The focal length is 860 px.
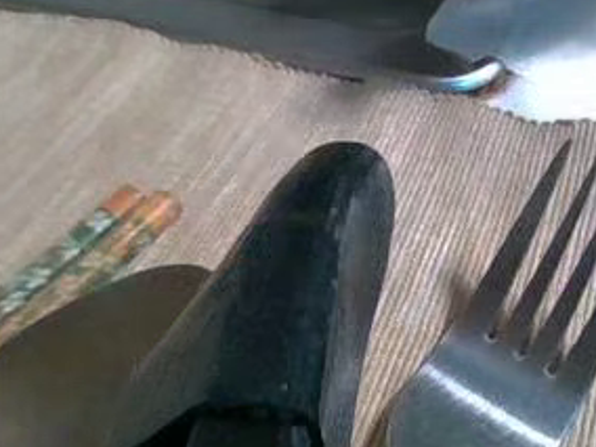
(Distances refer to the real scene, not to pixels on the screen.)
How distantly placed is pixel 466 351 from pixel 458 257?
23 millimetres

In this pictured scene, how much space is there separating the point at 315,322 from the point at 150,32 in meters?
0.177

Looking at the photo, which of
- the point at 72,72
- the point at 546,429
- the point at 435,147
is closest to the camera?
the point at 546,429

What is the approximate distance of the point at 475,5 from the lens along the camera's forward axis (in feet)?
0.744

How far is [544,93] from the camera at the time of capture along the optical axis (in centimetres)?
20.1

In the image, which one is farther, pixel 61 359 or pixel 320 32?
pixel 320 32

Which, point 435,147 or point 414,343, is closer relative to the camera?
point 414,343

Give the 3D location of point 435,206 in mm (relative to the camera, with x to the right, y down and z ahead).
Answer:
(29, -3, 178)

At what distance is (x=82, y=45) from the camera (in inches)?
9.11

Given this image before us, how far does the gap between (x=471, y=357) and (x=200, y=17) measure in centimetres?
12.9

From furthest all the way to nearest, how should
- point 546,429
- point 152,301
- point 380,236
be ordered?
point 152,301 → point 546,429 → point 380,236

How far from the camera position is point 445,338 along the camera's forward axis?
155 mm

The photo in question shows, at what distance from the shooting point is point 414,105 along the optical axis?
0.661 feet

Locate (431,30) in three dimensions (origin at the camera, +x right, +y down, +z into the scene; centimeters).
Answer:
(3.5, -5.1, 21.9)

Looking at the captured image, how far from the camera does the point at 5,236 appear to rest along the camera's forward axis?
0.611 feet

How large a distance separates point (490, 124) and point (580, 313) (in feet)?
0.183

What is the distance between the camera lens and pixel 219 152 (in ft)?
0.647

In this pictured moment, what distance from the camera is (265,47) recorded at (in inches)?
8.75

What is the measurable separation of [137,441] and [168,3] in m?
0.192

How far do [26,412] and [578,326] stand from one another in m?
0.097

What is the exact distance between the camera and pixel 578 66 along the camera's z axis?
20.7cm

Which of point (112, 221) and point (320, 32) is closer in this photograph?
point (112, 221)

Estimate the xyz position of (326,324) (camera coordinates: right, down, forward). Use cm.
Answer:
(0.3, 0.8, 7.2)
